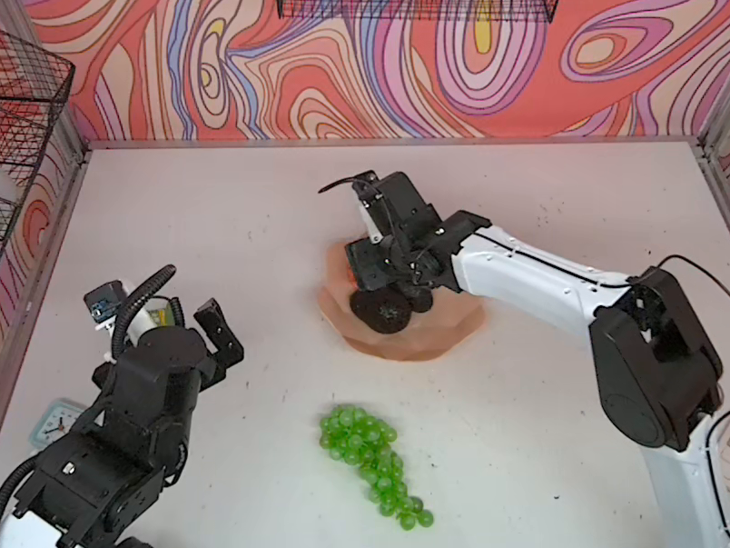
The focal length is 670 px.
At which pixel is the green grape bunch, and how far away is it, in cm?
(352, 435), 83.5 cm
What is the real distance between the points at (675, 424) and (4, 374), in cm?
90.8
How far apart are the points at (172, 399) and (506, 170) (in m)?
0.820
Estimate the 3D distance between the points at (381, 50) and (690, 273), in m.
0.623
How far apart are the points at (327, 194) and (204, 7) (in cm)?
46.6
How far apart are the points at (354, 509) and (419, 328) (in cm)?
26.7
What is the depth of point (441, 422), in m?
0.913
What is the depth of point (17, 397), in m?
0.920
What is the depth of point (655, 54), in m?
1.154
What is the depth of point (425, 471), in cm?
86.0
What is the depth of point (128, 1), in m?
1.049
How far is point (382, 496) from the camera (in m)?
0.810
